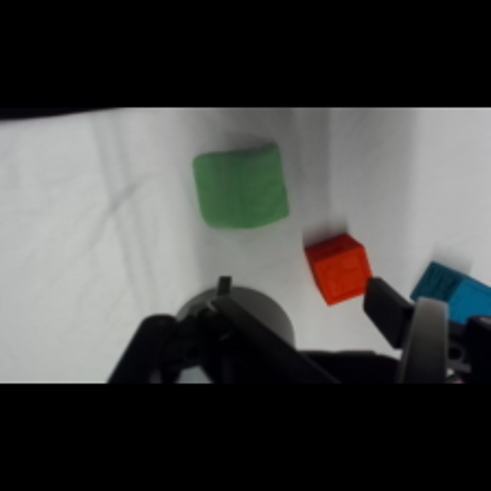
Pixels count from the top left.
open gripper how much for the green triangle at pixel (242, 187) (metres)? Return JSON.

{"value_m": 0.095}

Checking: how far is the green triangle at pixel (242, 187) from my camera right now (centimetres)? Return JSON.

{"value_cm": 28.1}

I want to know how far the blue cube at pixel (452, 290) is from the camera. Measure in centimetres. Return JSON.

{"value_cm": 29.7}

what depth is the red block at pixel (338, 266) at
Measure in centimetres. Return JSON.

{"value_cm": 28.5}

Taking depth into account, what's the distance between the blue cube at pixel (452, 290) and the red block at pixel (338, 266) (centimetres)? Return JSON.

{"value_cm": 13.6}

